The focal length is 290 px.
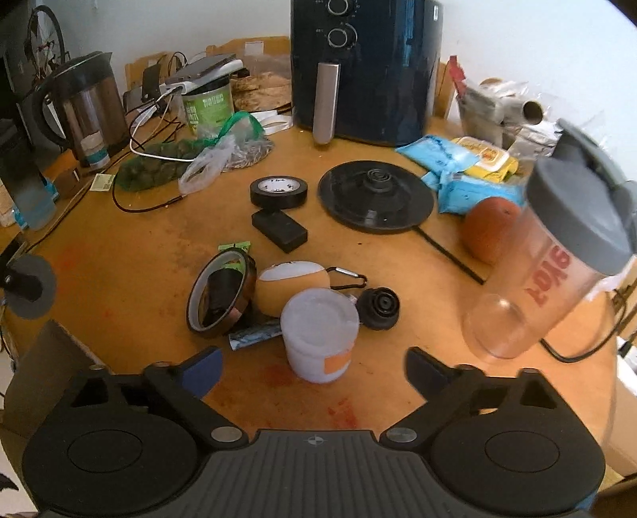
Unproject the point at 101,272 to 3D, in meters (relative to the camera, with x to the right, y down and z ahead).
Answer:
(-0.273, -0.001, 0.311)

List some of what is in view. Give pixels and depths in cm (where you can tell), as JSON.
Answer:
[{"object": "clear shaker bottle", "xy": [557, 255]}, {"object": "brown tape ring", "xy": [221, 297]}, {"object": "orange pouch", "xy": [293, 285], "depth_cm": 23.8}, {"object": "black cap", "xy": [378, 309], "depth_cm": 25.0}, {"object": "white lidded jar", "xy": [319, 335], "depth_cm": 19.8}]

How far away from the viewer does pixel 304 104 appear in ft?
1.541

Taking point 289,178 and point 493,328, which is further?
point 289,178

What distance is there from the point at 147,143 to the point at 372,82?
1.627ft

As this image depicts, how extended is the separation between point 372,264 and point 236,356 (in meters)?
0.167

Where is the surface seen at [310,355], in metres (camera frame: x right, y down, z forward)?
(-0.002, 0.054, 0.193)

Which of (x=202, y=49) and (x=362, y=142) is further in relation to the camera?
(x=202, y=49)

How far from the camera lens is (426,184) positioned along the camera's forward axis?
397 mm

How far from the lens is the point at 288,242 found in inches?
12.52

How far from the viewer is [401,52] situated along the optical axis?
343mm

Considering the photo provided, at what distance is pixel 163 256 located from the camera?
32.6 cm

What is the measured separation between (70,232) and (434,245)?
547 mm

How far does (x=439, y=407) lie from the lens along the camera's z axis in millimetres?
65

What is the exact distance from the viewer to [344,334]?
7.87 inches

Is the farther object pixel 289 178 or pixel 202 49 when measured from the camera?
pixel 202 49

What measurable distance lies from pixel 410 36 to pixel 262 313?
1.445ft

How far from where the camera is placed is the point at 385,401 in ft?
0.730
